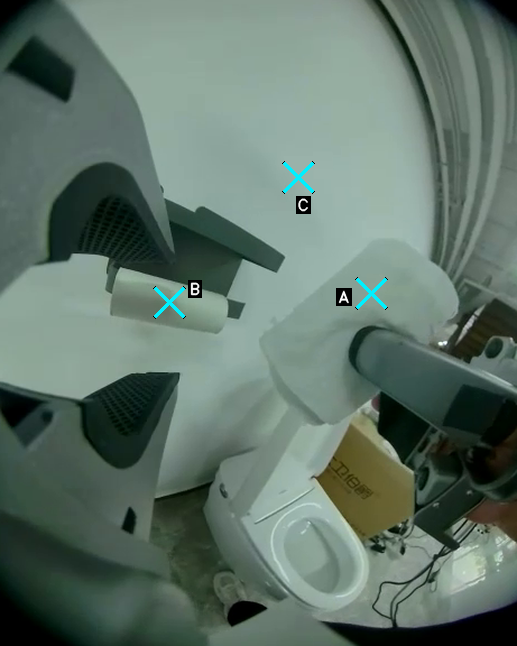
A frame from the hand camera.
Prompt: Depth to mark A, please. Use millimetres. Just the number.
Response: 102

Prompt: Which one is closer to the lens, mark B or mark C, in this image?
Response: mark B

